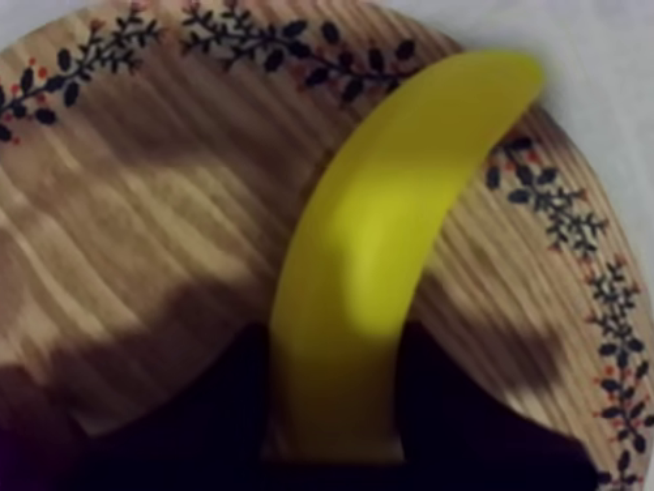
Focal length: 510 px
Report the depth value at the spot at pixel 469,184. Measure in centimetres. about 14.4cm
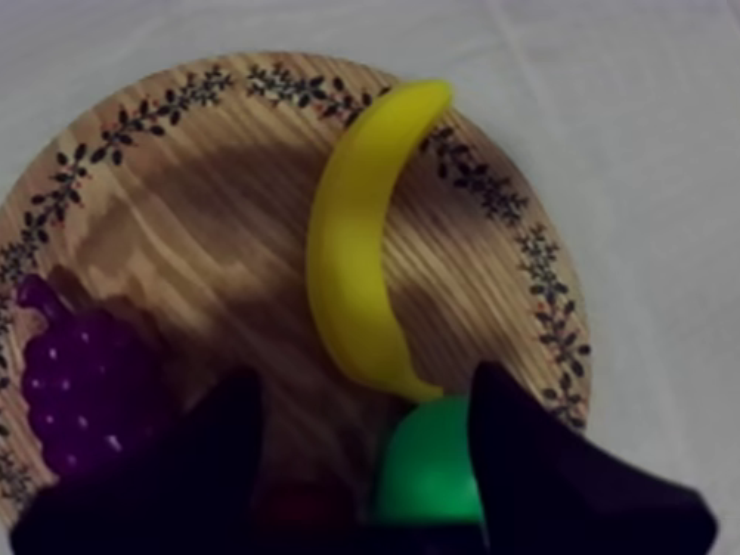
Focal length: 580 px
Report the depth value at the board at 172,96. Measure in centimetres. about 25.0cm
